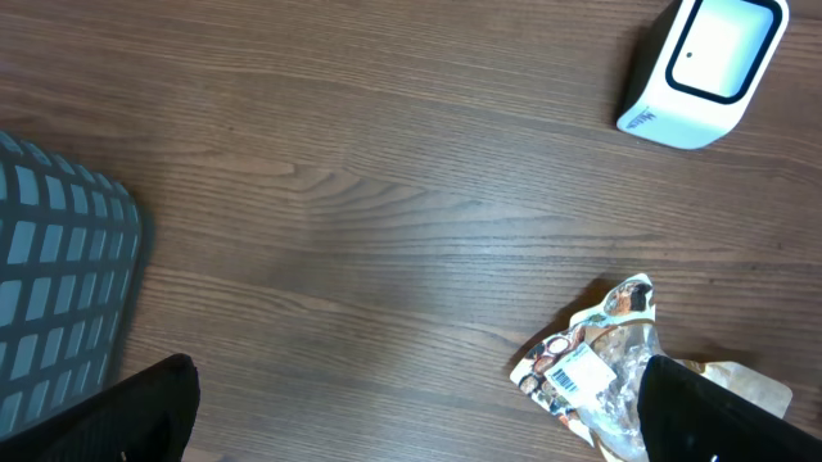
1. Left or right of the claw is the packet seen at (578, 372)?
right
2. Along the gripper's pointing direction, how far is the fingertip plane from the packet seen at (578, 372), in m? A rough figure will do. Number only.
0.21
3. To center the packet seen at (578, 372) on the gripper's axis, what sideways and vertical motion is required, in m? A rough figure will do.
0.15 right, 0.21 down
